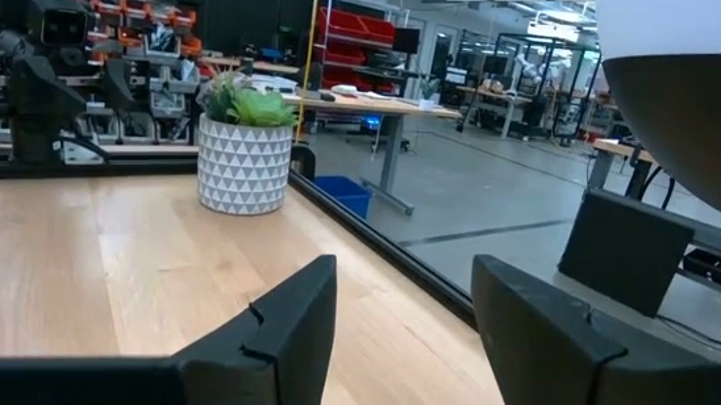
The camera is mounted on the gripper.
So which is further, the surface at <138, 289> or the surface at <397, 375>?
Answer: The surface at <138, 289>.
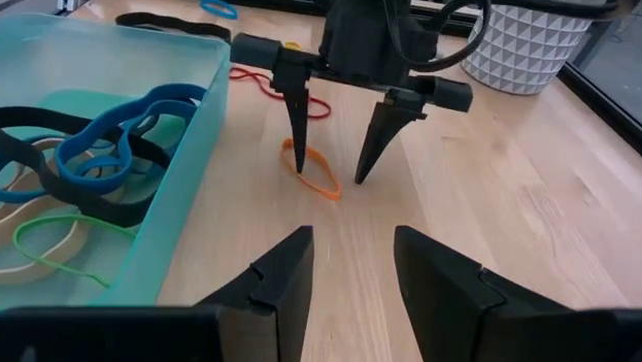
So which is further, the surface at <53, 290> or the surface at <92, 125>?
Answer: The surface at <92, 125>.
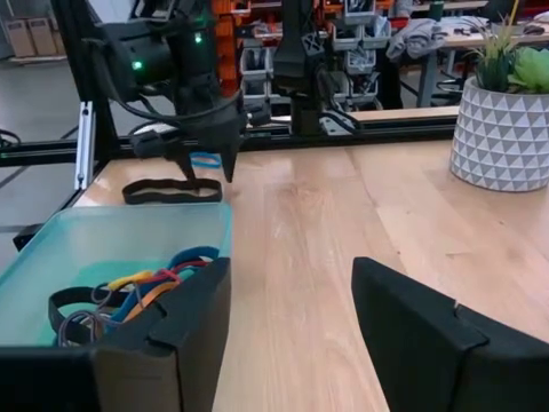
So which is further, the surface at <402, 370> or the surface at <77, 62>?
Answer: The surface at <77, 62>.
